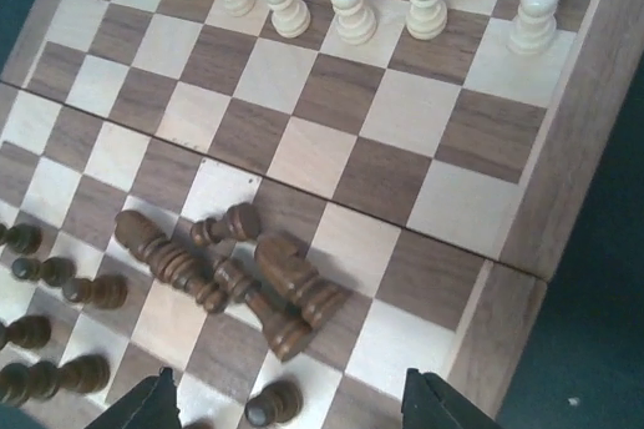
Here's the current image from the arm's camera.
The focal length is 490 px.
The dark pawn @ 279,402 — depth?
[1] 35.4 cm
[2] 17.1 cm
2
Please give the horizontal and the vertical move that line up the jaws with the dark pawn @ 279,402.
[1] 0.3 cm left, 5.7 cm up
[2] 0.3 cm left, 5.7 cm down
2
